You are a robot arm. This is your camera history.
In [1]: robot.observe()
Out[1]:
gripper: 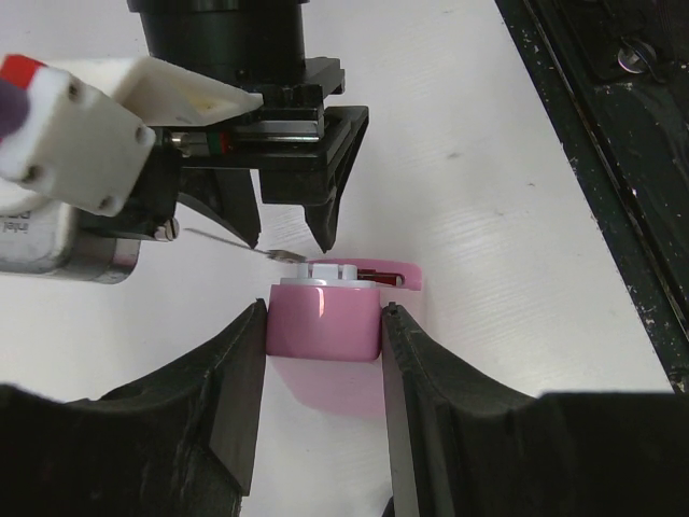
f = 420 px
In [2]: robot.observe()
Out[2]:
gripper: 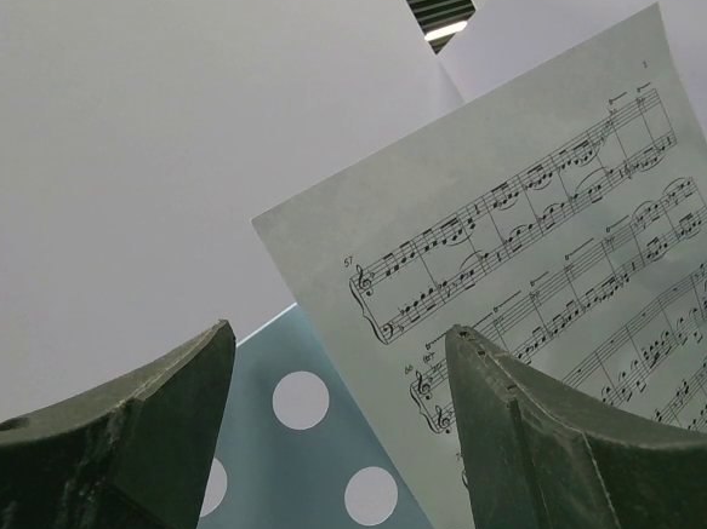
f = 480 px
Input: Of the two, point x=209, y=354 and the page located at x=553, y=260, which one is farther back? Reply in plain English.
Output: Out of point x=209, y=354 and the page located at x=553, y=260, the one further from the camera is the page located at x=553, y=260.
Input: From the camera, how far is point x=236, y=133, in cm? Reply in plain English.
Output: The estimated depth of point x=236, y=133 from the camera is 57.0 centimeters.
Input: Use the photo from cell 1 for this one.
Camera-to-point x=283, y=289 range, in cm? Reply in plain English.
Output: From where the picture was taken, point x=283, y=289 is about 14.3 centimeters away.
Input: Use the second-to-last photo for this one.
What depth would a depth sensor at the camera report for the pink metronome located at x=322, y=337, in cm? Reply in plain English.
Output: The pink metronome located at x=322, y=337 is at a depth of 13.7 centimeters.
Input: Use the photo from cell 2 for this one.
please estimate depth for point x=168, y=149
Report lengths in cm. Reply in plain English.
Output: Point x=168, y=149 appears at a camera distance of 52.7 centimeters.
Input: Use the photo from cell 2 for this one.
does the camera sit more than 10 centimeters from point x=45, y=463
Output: nope
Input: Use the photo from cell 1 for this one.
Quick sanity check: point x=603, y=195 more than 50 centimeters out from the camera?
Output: nope
